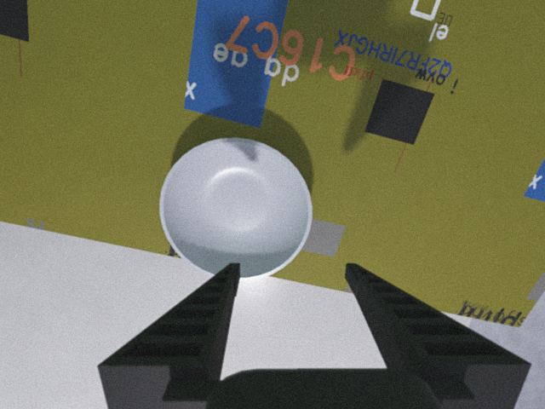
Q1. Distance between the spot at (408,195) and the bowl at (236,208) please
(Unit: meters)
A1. about 0.158 meters

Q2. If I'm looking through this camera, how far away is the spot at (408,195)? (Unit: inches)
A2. about 8.7 inches

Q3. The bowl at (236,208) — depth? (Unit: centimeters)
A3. about 21.9 centimeters

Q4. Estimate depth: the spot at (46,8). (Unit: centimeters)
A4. about 17.5 centimeters

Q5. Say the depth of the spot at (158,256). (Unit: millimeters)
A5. about 238 millimeters

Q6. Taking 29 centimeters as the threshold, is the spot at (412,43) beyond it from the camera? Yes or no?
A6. no

